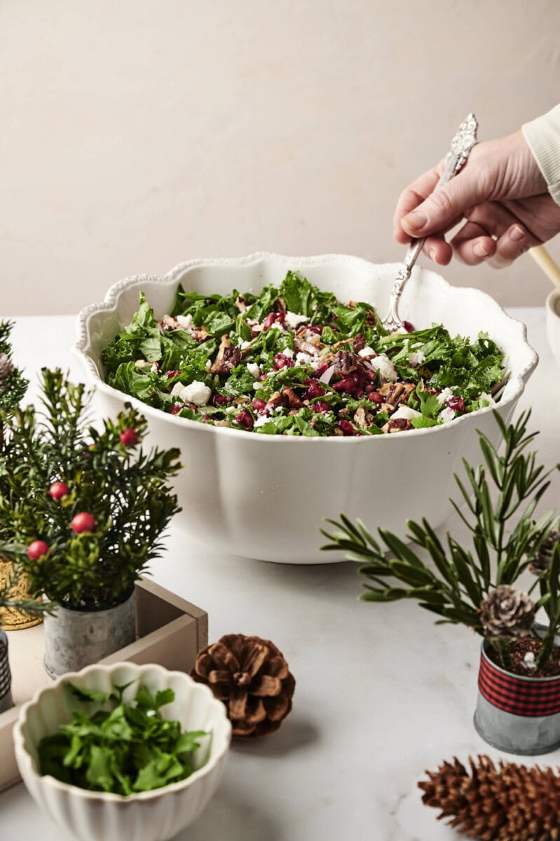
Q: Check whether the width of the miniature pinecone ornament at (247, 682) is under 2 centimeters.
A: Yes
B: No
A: B
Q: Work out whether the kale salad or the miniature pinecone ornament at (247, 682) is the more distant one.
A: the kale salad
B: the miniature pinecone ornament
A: A
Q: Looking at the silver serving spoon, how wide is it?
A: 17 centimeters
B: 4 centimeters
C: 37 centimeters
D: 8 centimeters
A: B
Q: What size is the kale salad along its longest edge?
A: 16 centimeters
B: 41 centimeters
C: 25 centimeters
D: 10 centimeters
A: C
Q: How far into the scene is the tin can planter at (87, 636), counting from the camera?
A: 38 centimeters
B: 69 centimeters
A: B
